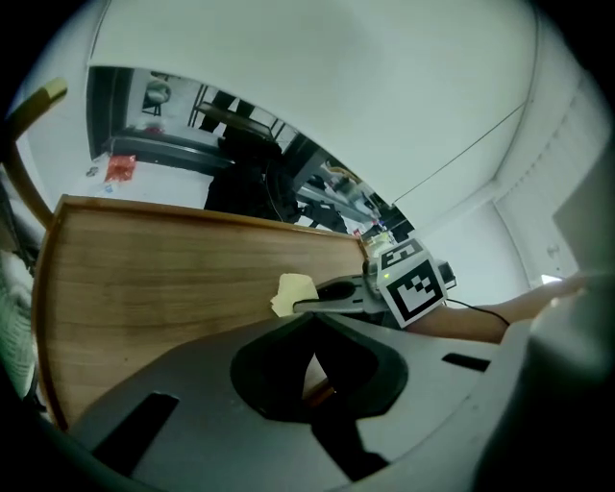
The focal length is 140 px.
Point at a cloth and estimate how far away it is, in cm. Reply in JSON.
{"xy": [294, 294], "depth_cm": 20.1}
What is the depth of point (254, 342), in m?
0.06
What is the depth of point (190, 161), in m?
0.44
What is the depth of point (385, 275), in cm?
13.7
